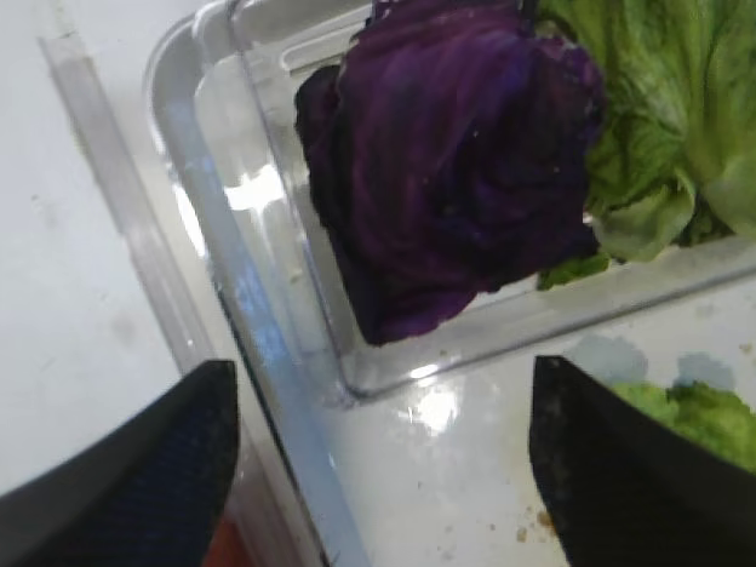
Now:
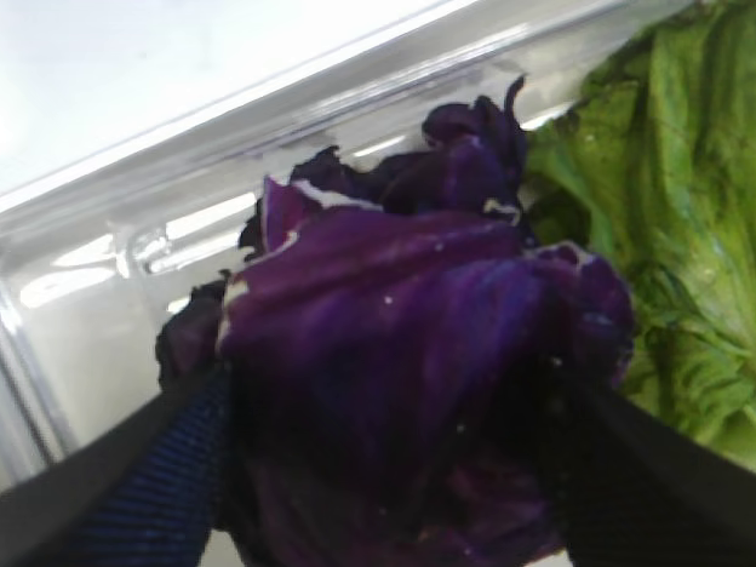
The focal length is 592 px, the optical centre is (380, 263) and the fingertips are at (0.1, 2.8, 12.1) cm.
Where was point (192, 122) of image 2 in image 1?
out of view
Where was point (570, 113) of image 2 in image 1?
out of view
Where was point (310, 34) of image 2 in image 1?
out of view
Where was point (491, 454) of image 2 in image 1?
[498, 168]
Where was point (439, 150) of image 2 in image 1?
out of view
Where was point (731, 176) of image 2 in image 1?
[667, 8]
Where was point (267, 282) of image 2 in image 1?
[371, 37]
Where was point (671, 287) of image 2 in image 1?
[629, 89]
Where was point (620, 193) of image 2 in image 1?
[602, 35]
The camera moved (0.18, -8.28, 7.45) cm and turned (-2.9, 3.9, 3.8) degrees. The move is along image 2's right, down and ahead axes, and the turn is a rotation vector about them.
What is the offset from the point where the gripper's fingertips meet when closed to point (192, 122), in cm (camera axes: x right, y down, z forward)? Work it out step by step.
In image 1: out of view, so can't triangulate
Depth: about 14.5 cm
Right of the camera = (x - centre x) * depth / focal length = (192 - 380) * 14.5 / 592 = -4.6 cm
Down from the camera = (y - centre y) * depth / focal length = (122 - 263) * 14.5 / 592 = -3.5 cm
From the fingertips = (right, down, depth) - fingertips = (-4.6, -3.5, 14.5) - (0.1, 2.8, 12.1) = (-4.7, -6.3, 2.4) cm
If I closed now, would that point be between the fingertips? no
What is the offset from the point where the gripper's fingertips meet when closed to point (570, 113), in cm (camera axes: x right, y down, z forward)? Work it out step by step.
In image 1: out of view, so can't triangulate
Depth: about 14.5 cm
Right of the camera = (x - centre x) * depth / focal length = (570 - 380) * 14.5 / 592 = 4.7 cm
Down from the camera = (y - centre y) * depth / focal length = (113 - 263) * 14.5 / 592 = -3.7 cm
From the fingertips = (right, down, depth) - fingertips = (4.7, -3.7, 14.5) - (0.1, 2.8, 12.1) = (4.6, -6.5, 2.4) cm
If I closed now, would that point be between the fingertips? no
